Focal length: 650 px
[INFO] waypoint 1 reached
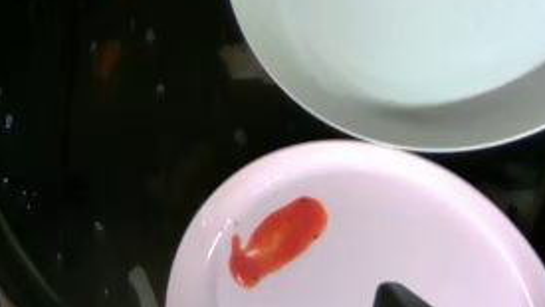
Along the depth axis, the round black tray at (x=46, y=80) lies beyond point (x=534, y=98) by 9 cm.
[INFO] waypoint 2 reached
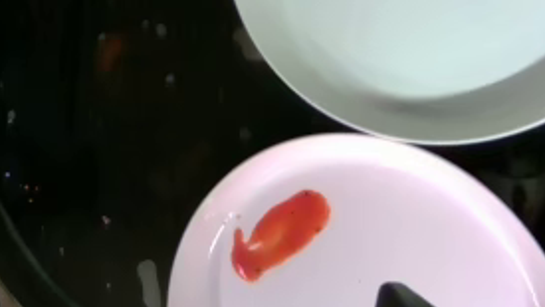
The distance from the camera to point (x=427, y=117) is 30 cm.
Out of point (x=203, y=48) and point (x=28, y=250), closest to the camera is point (x=203, y=48).
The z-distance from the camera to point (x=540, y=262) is 28 cm.
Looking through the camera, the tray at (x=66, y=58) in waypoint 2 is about 36 cm away.
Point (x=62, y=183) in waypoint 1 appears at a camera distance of 38 cm.
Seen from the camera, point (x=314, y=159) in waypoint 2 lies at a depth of 32 cm.
